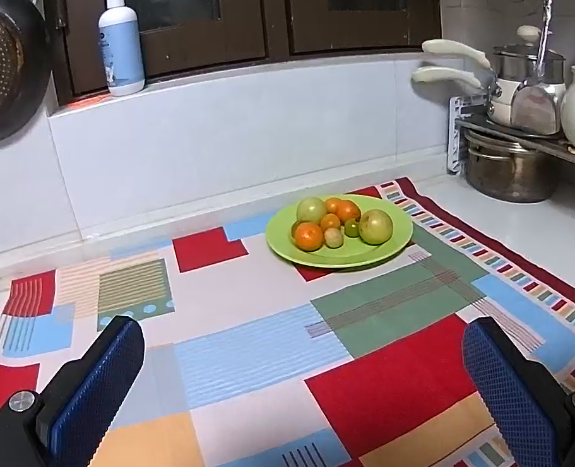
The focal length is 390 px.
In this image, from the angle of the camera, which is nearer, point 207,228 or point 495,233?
point 495,233

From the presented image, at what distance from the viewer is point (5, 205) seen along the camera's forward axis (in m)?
0.495

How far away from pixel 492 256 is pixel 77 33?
0.713 metres

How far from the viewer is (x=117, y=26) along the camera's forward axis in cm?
45.8

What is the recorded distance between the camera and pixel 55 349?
406 mm

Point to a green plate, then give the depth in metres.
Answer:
(396, 237), 0.539 metres

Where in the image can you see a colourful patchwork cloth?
[370, 386]

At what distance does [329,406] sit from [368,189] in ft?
1.483

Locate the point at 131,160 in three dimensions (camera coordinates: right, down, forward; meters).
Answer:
(-0.239, -0.108, 0.552)

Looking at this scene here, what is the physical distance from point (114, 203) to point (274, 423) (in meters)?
0.422

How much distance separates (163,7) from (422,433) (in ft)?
2.199

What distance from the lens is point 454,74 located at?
609 mm

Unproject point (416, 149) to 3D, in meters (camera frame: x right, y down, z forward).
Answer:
(0.261, -0.168, 0.738)

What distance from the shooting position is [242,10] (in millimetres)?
571

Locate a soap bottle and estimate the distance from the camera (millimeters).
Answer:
(120,46), 475 millimeters

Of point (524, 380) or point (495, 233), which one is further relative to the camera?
point (495, 233)

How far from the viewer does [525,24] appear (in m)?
0.572

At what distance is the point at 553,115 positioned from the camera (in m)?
0.498

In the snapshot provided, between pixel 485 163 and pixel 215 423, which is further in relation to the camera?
pixel 485 163

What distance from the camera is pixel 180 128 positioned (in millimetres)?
559
